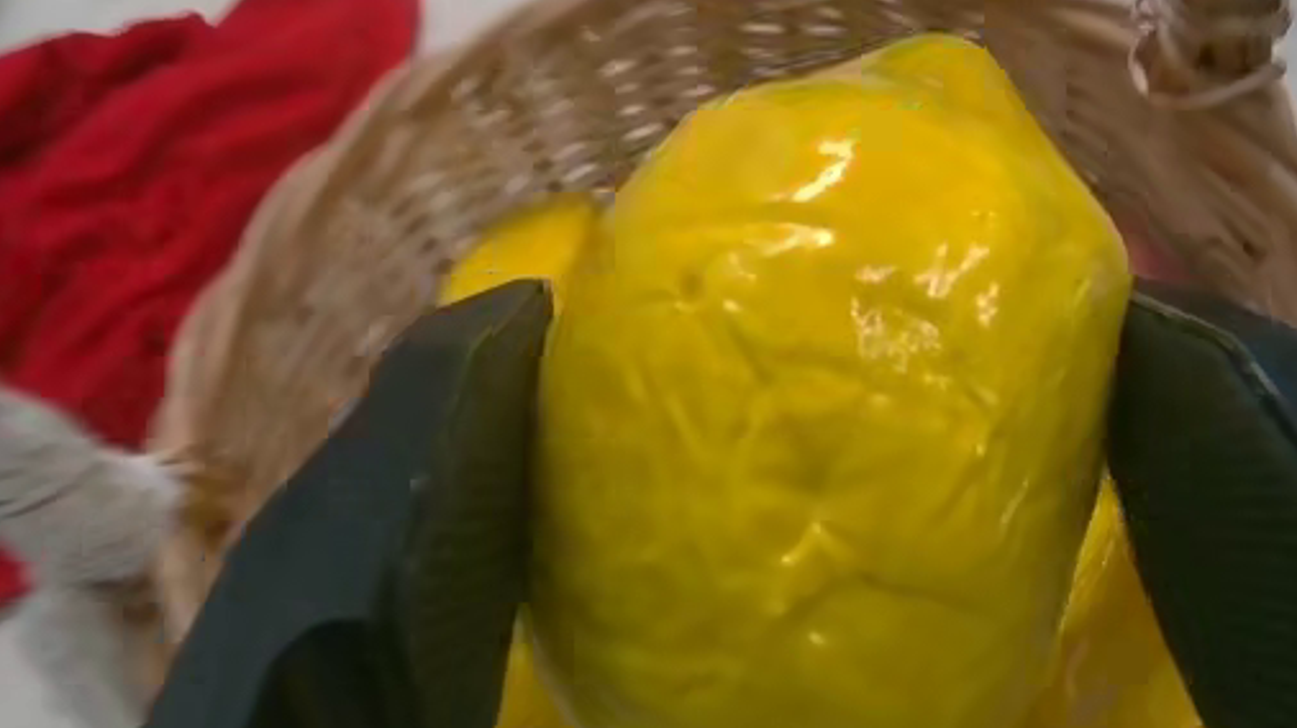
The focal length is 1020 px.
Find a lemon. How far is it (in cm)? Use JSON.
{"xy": [836, 334], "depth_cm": 7.6}
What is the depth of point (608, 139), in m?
0.248
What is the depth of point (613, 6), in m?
0.231
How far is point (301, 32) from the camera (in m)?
0.385
